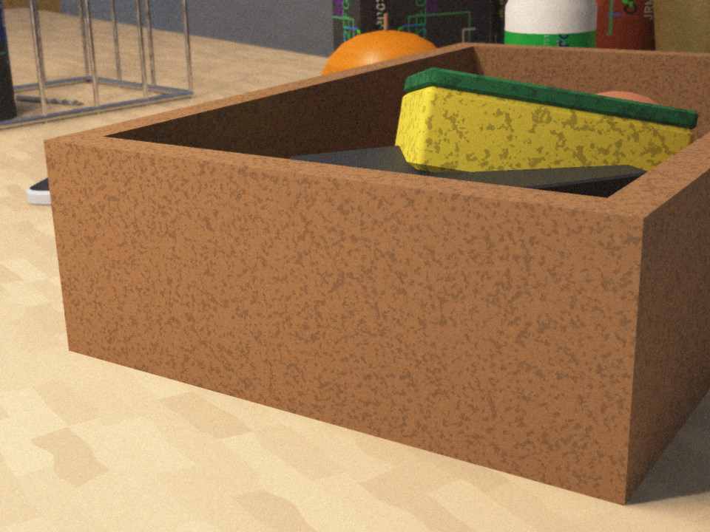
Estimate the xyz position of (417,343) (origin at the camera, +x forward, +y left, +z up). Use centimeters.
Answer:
(28.1, -1.7, -2.1)

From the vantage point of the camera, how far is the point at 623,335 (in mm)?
247

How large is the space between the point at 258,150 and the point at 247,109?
18mm

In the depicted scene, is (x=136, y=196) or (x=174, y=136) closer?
(x=136, y=196)

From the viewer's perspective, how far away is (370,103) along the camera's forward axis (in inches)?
18.96

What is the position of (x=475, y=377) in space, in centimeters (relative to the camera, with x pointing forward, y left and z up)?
(27.3, -3.2, -2.9)

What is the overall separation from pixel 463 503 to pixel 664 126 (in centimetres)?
16.0

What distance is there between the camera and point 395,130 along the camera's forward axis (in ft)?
1.654

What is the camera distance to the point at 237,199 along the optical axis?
30.2cm

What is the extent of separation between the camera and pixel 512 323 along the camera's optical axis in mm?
263

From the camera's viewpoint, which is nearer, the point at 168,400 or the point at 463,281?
the point at 463,281

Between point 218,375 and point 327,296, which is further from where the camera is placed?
point 218,375

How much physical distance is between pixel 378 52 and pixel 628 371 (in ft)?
1.254

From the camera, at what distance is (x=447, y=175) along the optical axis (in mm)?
343

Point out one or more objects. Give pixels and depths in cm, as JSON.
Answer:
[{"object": "sponge", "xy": [530, 126], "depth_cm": 34.7}]

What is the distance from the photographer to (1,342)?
37.3 cm

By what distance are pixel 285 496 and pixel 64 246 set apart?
0.433 feet

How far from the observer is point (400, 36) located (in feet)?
2.000
